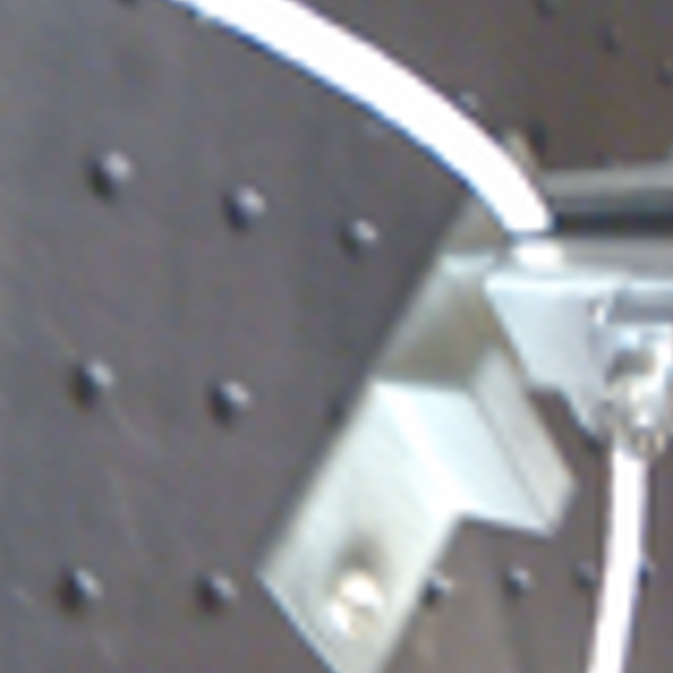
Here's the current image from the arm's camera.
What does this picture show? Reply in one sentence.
A blurry close-up shows a bent metal bracket screwed to a dark board with rows of holes, next to white cables and other metal hardware.
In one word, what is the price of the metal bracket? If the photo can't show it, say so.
Unknown
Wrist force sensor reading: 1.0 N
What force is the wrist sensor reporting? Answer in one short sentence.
The wrist sensor reports 1.0 N.
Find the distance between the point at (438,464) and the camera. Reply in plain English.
The camera is 184 mm from the point at (438,464).
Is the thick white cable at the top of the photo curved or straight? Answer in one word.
Curved
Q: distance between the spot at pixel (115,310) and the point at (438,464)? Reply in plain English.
Straight line: 71 mm.
